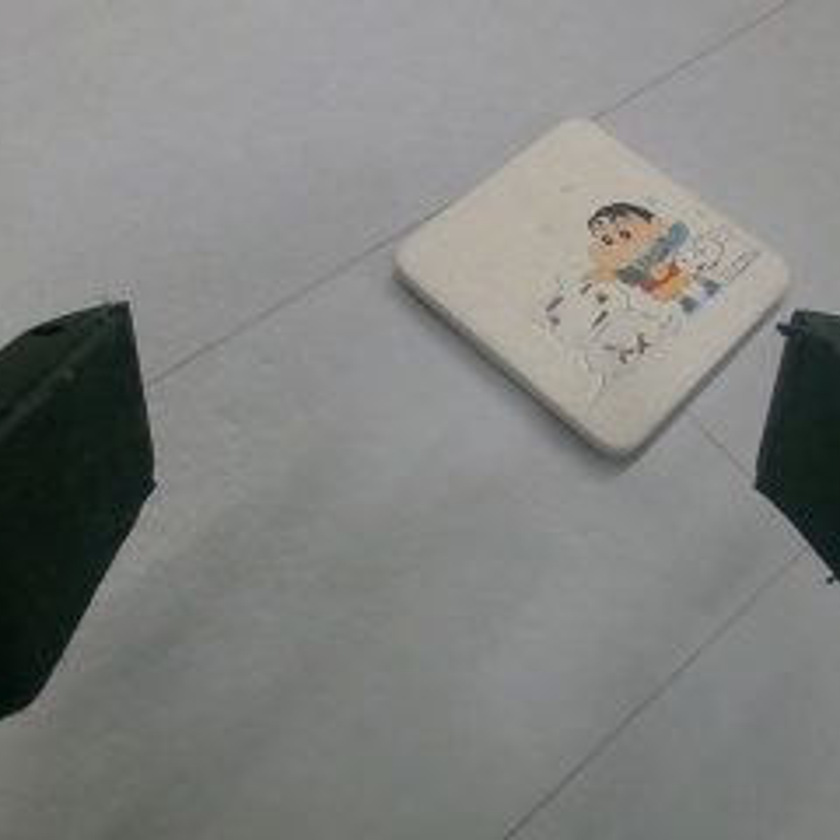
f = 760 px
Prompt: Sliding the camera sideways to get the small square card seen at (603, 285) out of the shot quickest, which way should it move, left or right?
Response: left

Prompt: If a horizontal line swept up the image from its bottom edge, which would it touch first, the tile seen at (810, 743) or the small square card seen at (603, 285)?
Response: the tile

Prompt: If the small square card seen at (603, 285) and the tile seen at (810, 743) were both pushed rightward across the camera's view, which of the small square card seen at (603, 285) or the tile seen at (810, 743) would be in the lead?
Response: the tile

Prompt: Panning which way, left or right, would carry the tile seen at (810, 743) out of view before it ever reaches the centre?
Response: left

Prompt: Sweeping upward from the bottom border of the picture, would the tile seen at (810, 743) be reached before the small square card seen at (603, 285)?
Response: yes

